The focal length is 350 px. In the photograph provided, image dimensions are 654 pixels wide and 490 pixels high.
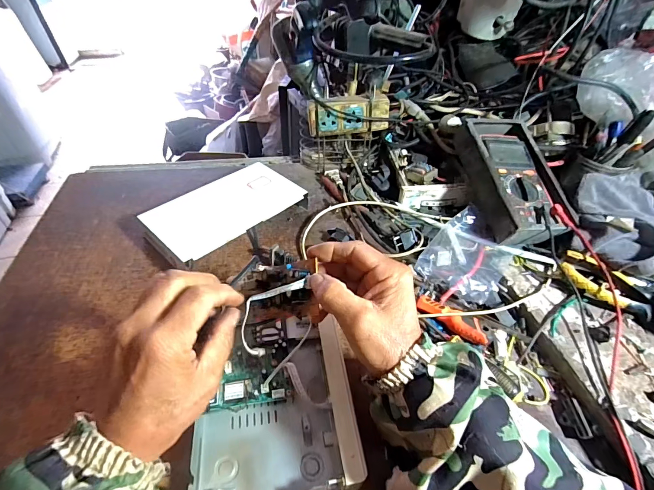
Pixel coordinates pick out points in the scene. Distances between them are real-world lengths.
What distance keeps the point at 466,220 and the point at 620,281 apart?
7.89 inches

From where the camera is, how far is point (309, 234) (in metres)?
0.542

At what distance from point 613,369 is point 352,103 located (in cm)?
48.9

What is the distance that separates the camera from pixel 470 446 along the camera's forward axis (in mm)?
243

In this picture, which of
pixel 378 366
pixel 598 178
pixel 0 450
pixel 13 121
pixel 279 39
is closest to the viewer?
pixel 378 366

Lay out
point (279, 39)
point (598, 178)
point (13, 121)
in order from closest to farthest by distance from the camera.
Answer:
point (598, 178) < point (279, 39) < point (13, 121)

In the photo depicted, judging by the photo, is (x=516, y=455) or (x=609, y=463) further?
(x=609, y=463)

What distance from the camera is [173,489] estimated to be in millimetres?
303

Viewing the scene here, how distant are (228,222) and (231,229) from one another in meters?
0.017

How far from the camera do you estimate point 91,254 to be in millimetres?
490

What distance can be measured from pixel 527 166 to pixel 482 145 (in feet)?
0.256

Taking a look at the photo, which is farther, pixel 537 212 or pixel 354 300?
pixel 537 212

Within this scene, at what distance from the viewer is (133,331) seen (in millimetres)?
238

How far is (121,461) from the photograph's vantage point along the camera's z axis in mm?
225

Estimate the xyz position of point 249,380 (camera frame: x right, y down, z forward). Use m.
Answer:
(-0.082, 0.143, 0.364)

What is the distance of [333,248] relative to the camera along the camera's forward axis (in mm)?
306

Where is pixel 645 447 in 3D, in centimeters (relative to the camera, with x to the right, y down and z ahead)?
(29.5, 18.8, 32.0)

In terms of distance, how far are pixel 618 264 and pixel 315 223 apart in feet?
1.331

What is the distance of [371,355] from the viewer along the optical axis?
0.265 meters

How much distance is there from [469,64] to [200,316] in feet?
2.709

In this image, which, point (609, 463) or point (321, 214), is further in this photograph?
point (321, 214)

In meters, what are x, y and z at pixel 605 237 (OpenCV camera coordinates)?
(0.359, -0.010, 0.444)

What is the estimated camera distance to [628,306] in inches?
16.36
